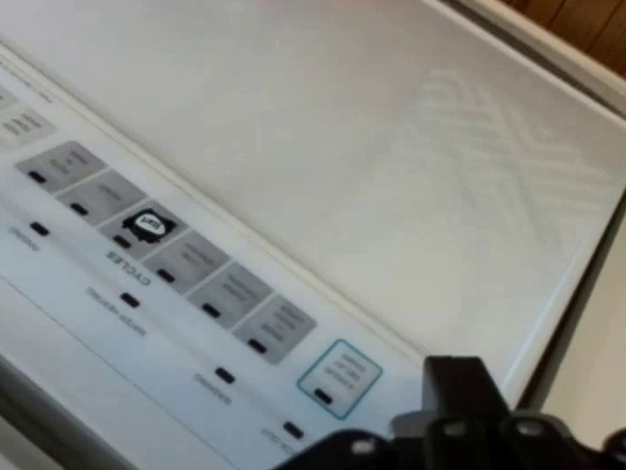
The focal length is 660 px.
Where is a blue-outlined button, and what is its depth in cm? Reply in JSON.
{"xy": [342, 380], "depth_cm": 20.0}
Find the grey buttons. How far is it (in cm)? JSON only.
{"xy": [232, 295], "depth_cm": 20.6}
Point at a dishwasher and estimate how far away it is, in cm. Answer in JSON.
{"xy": [297, 175], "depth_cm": 28.2}
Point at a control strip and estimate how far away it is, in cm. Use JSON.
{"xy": [87, 269], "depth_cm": 19.4}
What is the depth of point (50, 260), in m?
0.192
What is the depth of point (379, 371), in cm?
20.8
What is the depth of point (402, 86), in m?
0.422
